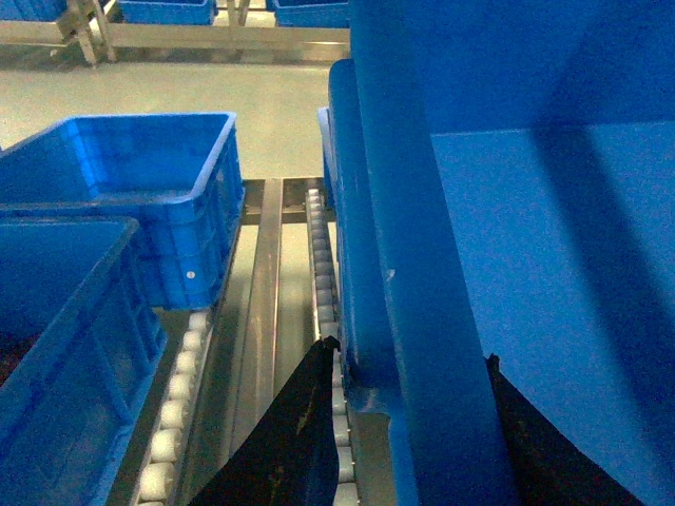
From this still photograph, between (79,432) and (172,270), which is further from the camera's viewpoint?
(172,270)

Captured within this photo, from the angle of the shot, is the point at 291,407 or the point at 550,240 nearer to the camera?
the point at 291,407

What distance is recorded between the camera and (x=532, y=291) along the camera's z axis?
0.24m

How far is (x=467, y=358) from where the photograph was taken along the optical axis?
0.252 ft

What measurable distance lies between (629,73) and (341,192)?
0.25m

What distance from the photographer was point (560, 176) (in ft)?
0.93

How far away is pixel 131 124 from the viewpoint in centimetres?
82.1

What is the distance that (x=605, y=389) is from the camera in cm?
21.8

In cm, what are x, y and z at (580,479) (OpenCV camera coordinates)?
(3.4, 3.2, 6.2)

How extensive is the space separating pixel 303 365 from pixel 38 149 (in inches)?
33.05

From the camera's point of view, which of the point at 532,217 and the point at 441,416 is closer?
the point at 441,416

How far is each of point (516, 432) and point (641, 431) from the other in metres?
0.20

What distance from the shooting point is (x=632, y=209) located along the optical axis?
272 mm

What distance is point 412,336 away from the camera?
73 millimetres

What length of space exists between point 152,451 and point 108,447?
1.62 inches

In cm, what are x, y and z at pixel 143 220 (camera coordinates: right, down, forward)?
(-23.3, -4.7, 48.8)

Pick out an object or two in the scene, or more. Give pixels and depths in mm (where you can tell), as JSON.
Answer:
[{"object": "blue box", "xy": [138, 201]}, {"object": "shelf", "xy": [265, 296], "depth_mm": 596}]

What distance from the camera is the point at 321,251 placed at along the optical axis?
2.078 feet
